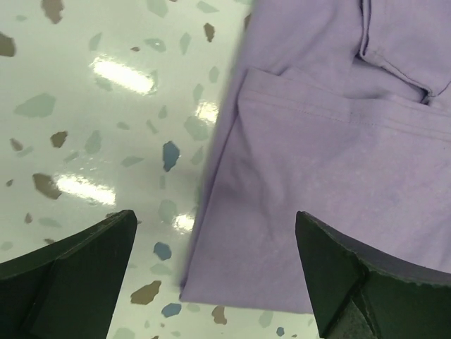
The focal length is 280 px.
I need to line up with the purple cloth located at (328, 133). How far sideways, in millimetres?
About 84 mm to the right, I think.
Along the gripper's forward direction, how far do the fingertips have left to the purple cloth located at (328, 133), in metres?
Close to 0.081 m.
